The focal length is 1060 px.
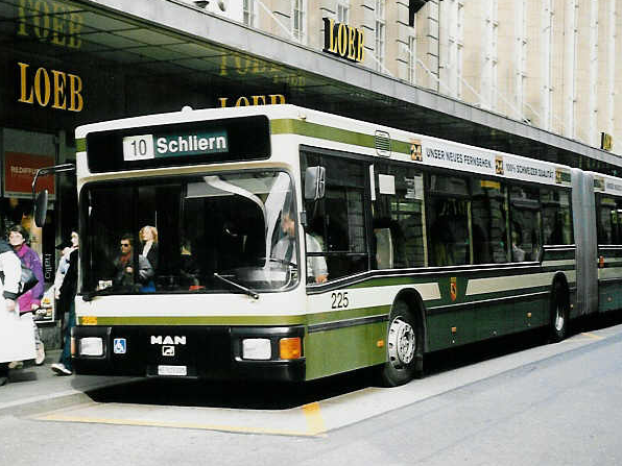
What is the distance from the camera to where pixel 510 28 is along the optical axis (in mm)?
36611

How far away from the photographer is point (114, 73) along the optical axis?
55.4ft

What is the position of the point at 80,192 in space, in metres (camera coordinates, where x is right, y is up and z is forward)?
(-2.21, 0.39, 10.33)

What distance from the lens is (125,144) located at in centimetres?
1006

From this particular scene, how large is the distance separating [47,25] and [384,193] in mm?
5207

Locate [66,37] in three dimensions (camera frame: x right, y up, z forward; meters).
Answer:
(-3.23, 2.59, 14.21)

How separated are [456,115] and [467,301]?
9.97 meters

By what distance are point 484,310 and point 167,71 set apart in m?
6.77

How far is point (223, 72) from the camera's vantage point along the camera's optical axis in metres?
17.1

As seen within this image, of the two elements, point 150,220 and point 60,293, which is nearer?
point 150,220

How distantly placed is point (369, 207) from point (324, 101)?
9.69 meters

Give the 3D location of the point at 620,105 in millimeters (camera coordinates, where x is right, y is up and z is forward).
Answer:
(14816, 6101, 50538)

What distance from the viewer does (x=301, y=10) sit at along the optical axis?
22.6 metres

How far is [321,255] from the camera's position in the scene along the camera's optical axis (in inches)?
384

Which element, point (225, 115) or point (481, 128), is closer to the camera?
point (225, 115)

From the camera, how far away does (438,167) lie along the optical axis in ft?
41.1

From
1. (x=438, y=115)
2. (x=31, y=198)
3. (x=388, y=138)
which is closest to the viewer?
(x=388, y=138)

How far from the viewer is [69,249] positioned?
1278 cm

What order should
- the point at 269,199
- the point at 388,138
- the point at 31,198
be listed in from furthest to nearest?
the point at 31,198, the point at 388,138, the point at 269,199

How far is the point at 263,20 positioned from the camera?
817 inches

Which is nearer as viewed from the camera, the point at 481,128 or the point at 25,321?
the point at 25,321

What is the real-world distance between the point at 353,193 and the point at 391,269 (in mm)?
1115

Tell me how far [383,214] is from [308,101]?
974 centimetres
